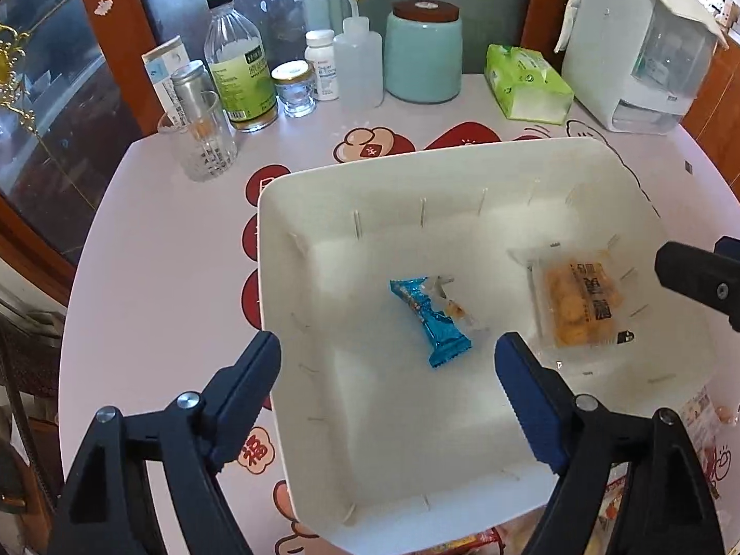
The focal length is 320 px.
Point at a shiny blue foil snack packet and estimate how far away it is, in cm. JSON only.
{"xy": [425, 295], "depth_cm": 23.5}
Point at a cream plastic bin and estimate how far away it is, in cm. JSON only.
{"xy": [401, 457], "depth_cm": 19.5}
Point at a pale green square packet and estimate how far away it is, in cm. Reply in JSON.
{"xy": [528, 89], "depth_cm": 35.2}
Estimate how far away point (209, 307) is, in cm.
26.0
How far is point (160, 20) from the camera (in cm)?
28.0
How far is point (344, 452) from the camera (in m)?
0.196
